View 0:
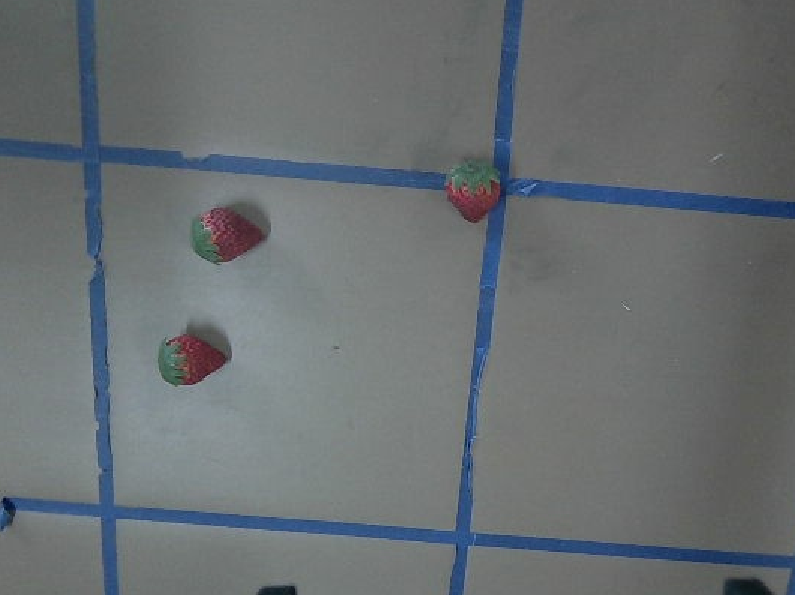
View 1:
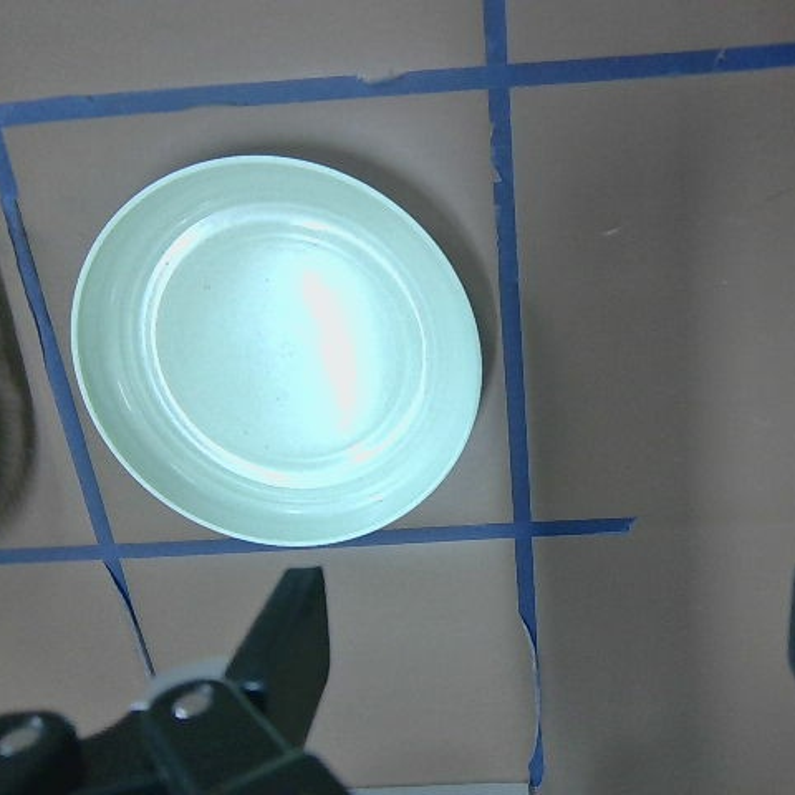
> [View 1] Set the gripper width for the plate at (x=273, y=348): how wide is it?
7.8 in
